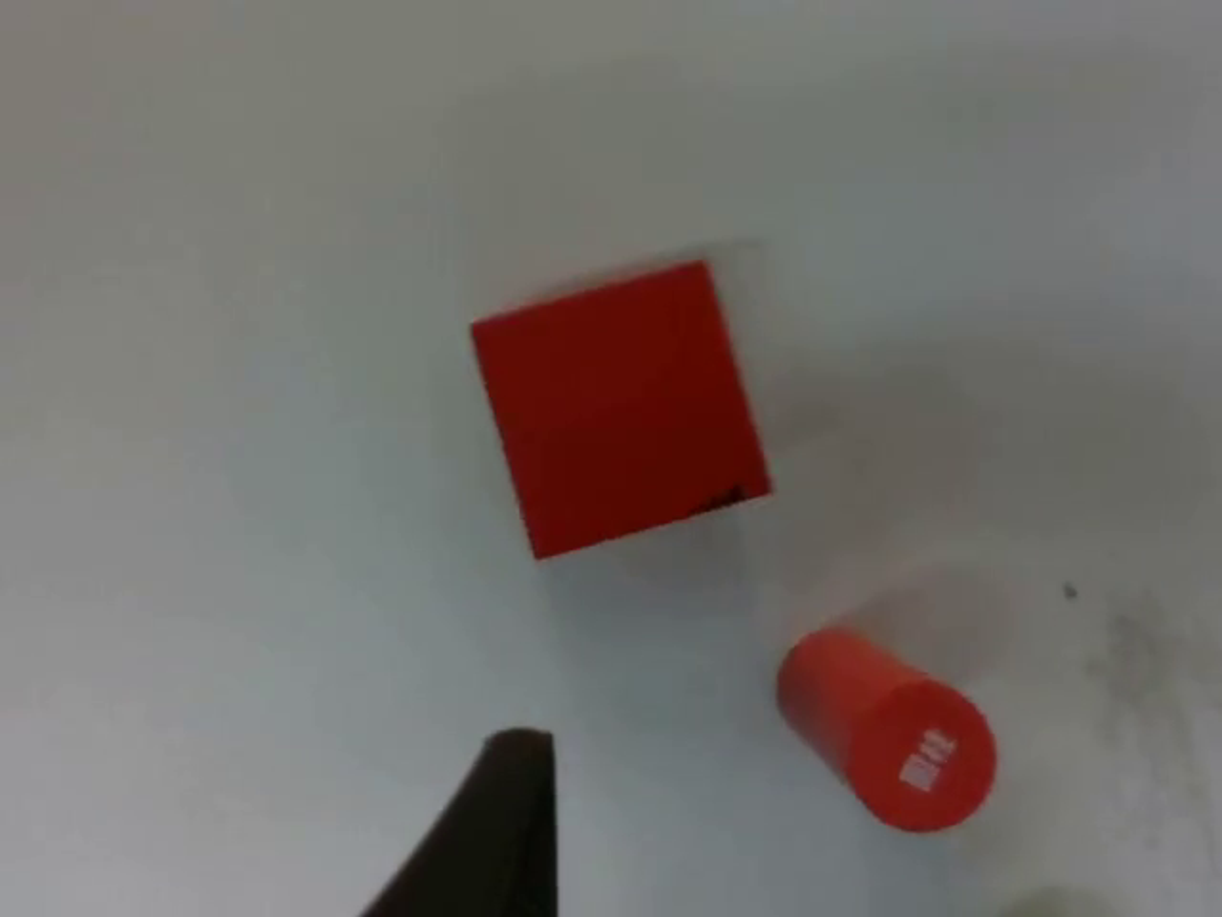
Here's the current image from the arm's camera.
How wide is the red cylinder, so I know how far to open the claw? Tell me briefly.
Measured across, the red cylinder comes to 2.6 centimeters.
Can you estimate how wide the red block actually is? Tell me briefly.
A gripper closing on the red block needs an opening of about 4.9 centimeters.
